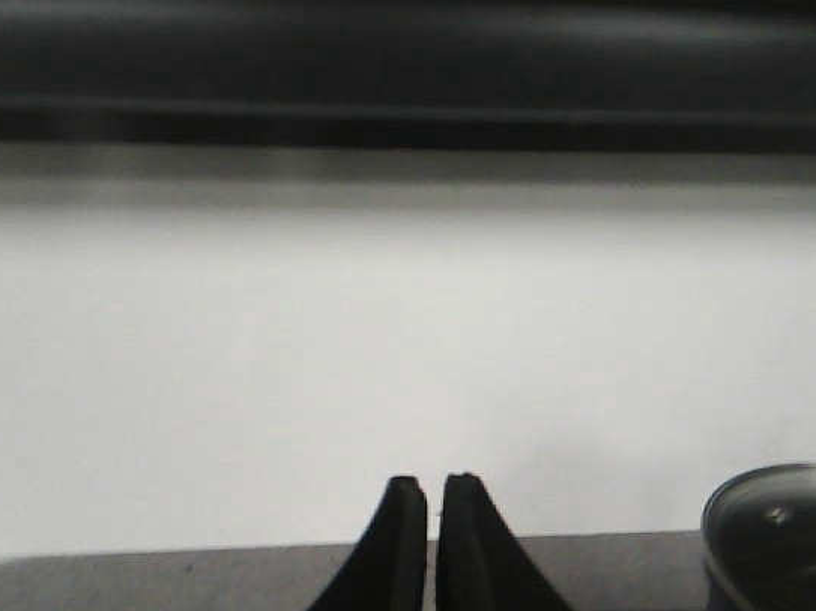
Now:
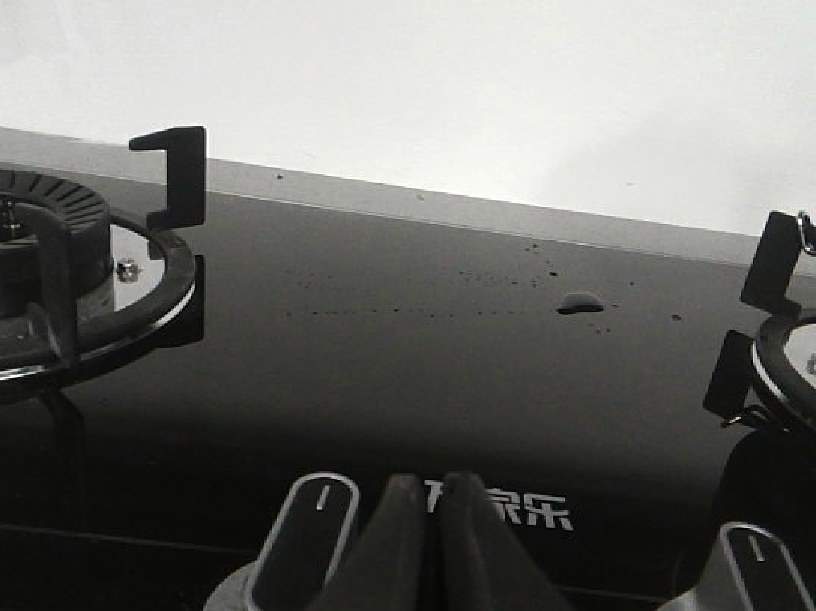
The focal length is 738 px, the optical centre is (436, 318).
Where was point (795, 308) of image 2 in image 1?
out of view
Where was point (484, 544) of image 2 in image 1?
on the gripper
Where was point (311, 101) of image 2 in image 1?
[212, 487]
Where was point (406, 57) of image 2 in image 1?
[299, 435]
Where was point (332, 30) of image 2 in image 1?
[223, 426]
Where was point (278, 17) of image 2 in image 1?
[168, 424]
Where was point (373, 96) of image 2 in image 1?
[273, 472]
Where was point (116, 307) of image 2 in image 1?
out of view
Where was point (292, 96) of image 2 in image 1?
[192, 486]
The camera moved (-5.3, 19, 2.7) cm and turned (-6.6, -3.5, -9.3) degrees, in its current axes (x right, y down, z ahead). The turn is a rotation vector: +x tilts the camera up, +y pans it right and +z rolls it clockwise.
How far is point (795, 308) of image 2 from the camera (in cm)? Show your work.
In image 1: out of view, so can't triangulate
Depth ≈ 37.8 cm
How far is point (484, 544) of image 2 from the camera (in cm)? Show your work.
In image 1: it moves with the camera, so can't triangulate
Depth ≈ 9.0 cm
